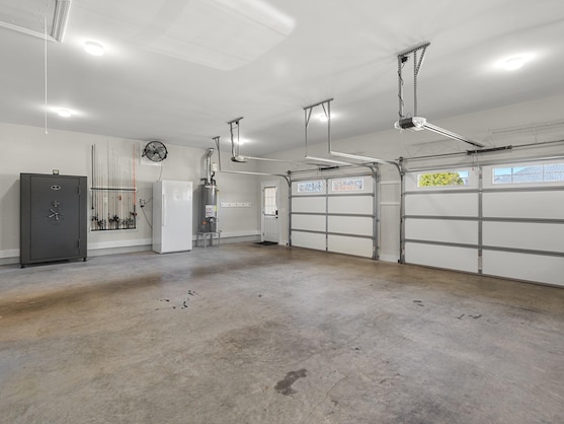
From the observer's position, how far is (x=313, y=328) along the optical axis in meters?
2.89

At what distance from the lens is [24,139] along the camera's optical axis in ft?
20.1

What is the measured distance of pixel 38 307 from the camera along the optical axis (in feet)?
11.6

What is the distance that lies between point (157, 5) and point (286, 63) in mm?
1402

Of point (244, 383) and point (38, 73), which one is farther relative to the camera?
point (38, 73)

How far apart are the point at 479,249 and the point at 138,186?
24.7 feet

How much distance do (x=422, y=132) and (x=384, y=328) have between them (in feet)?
13.8

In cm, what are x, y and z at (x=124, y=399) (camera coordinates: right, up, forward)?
(-98, -117, 186)

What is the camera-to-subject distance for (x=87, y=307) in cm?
352

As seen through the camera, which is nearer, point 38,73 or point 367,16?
point 367,16

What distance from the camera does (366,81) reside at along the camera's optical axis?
3.75 meters

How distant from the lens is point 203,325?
9.84ft

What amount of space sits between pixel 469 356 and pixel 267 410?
1.71 m

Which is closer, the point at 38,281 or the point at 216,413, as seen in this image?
the point at 216,413

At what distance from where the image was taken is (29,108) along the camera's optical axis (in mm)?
5001

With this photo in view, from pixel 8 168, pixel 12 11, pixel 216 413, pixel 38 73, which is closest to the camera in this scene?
pixel 216 413

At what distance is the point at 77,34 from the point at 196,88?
147cm

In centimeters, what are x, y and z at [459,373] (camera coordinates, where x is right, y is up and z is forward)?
(129, -117, 208)

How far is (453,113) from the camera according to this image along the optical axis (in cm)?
503

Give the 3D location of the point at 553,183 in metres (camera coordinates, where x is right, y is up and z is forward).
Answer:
(4.07, 0.43, 4.26)

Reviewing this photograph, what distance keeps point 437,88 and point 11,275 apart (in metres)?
7.34

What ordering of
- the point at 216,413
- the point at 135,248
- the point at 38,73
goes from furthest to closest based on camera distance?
the point at 135,248 → the point at 38,73 → the point at 216,413

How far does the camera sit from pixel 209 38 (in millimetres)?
2737
